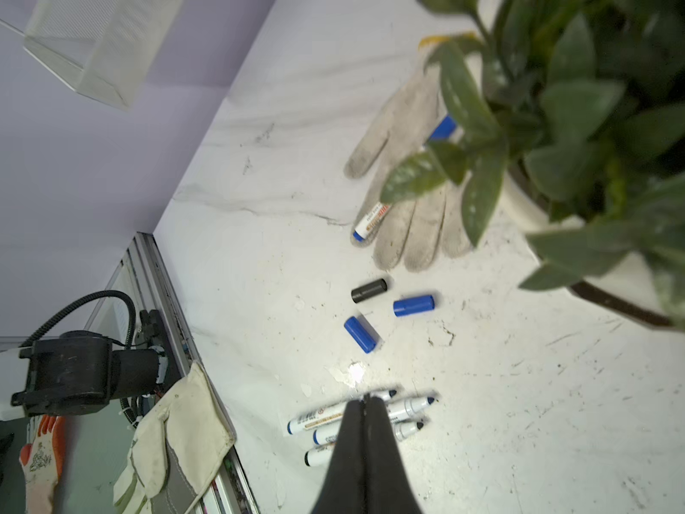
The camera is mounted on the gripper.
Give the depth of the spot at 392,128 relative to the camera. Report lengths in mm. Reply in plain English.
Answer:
In this image, the depth of the spot at 392,128 is roughly 297 millimeters.
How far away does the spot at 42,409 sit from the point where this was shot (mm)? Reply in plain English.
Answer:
The spot at 42,409 is at a depth of 353 millimeters.
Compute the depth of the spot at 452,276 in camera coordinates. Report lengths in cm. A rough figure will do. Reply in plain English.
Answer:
The z-distance from the camera to the spot at 452,276 is 24 centimeters.
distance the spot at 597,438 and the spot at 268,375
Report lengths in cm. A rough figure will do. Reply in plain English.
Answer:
The vector from the spot at 597,438 to the spot at 268,375 has a length of 30 centimeters.
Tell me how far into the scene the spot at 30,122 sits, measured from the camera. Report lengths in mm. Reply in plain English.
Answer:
The estimated depth of the spot at 30,122 from the camera is 463 millimeters.
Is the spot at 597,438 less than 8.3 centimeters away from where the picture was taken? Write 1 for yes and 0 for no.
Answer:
0
